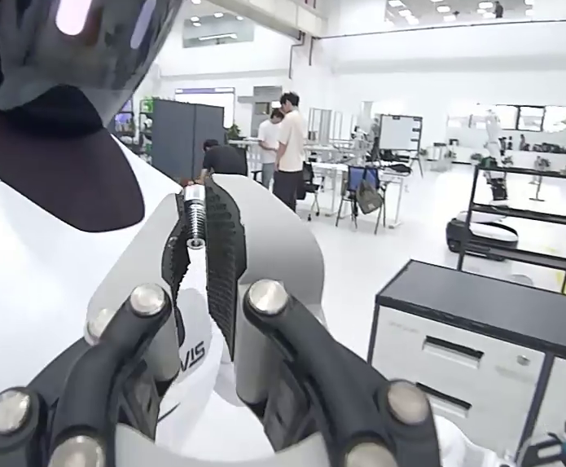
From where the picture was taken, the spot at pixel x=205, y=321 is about 29.8 cm away.
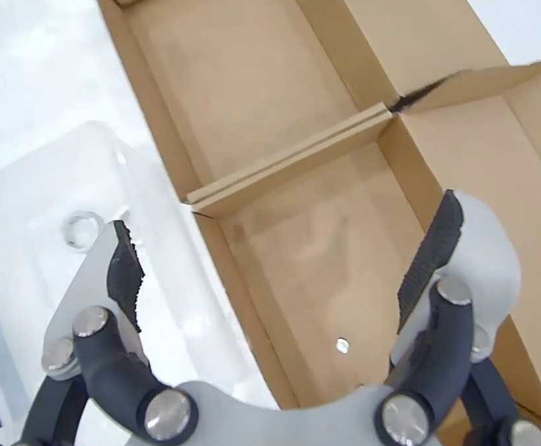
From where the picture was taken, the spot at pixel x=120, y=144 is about 38.1 cm away.
